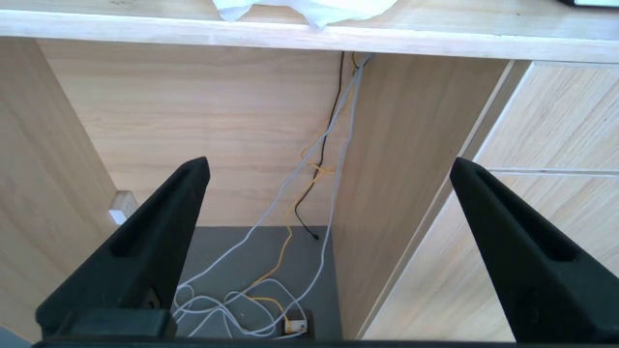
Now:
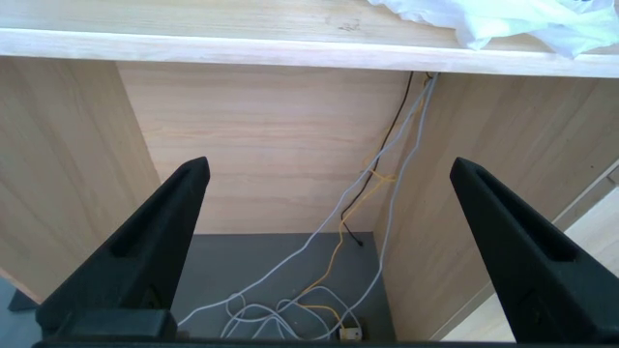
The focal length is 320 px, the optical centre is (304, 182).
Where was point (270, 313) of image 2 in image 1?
[216, 305]
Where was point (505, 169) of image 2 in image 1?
[402, 157]
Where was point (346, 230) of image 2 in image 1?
[300, 224]
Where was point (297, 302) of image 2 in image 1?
[245, 294]
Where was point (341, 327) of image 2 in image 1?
[285, 319]
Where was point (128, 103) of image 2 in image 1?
[61, 93]
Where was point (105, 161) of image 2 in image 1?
[28, 148]
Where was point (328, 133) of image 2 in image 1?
[268, 125]
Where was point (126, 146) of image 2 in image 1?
[58, 134]
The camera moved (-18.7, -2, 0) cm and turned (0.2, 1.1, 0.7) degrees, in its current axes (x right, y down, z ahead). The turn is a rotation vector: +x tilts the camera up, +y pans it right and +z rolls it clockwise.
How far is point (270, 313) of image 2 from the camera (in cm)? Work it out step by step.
Match in image 1: (216, 305)
Lens distortion: small
Corrected for the turn = (216, 305) rotated by (-0.2, -1.1, -0.7) degrees = (211, 308)
Parallax in x = 211 - 270 = -59 px
Pixels from centre = 211 - 304 = -93 px
Depth = (focal length · move right - pixels from centre · move ahead) / parallax = (320 · (-18.7) - (-93) · 0) / (-59) = (-5984 - 0) / (-59) = -5984 / (-59) = 101.4 cm
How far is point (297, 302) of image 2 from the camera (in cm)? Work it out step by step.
Match in image 1: (245, 294)
Lens distortion: small
Corrected for the turn = (245, 294) rotated by (-0.2, -1.1, -0.7) degrees = (240, 296)
Parallax in x = 240 - 297 = -57 px
Pixels from centre = 240 - 304 = -64 px
Depth = (focal length · move right - pixels from centre · move ahead) / parallax = (320 · (-18.7) - (-64) · 0) / (-57) = (-5984 - 0) / (-57) = -5984 / (-57) = 105.0 cm
